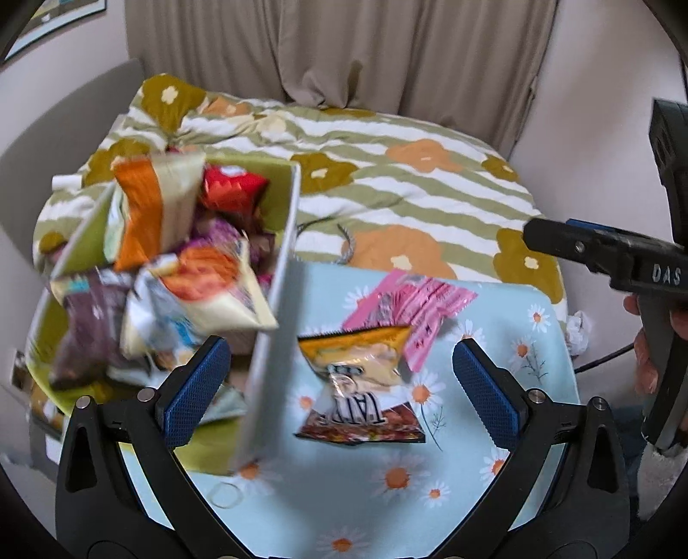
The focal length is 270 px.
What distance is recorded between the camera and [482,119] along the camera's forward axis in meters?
1.094

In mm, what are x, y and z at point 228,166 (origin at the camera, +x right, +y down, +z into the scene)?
(-137, -123, 272)

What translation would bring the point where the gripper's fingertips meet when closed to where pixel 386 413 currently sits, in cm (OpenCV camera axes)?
(3.7, 9.3, 8.1)

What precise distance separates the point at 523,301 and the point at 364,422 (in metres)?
0.325

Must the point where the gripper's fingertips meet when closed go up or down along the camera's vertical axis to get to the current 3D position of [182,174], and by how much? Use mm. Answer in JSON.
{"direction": "up", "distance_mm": 127}

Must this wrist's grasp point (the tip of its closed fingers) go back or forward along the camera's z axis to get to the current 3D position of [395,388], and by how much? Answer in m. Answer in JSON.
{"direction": "forward", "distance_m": 0.095}

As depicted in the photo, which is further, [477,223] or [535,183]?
[535,183]

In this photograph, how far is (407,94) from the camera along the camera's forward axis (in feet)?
3.555

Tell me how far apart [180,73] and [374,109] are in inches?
40.66

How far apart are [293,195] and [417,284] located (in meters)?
0.165

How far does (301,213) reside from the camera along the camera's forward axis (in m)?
0.664

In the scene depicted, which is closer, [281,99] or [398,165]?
[398,165]

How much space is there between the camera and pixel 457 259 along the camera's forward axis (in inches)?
26.41

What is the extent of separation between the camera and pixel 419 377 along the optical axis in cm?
30.4

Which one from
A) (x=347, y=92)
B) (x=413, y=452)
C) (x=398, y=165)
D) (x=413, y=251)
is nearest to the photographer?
(x=413, y=452)

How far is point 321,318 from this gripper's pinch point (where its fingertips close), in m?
0.199

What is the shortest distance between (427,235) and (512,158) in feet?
3.266

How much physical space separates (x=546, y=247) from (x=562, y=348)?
13.63 inches

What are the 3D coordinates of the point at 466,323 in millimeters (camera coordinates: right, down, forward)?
(172, 75, 344)

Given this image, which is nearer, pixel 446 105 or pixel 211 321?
pixel 211 321

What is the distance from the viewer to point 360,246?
2.170ft

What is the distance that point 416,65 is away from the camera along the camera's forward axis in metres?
0.948

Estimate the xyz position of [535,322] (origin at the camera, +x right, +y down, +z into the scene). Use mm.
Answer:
(307, 83, 344)

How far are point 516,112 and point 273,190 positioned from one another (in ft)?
4.623

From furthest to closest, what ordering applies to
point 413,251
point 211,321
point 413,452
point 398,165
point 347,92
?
point 347,92
point 398,165
point 413,251
point 413,452
point 211,321

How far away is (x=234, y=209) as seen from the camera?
246 mm

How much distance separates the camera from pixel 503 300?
36.1cm
